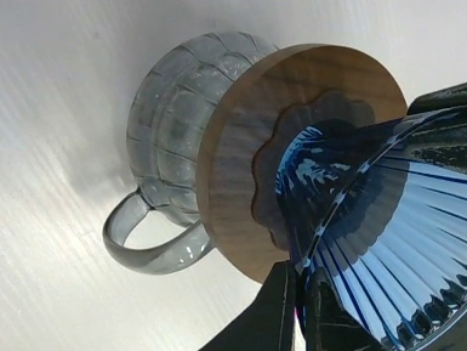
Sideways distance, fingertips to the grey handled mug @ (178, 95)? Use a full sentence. Relative to the jaws, the side-to-side position of the grey handled mug is 58 mm to the left.
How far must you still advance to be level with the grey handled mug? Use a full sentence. The axial distance from the jaws to the grey handled mug is 106 mm.
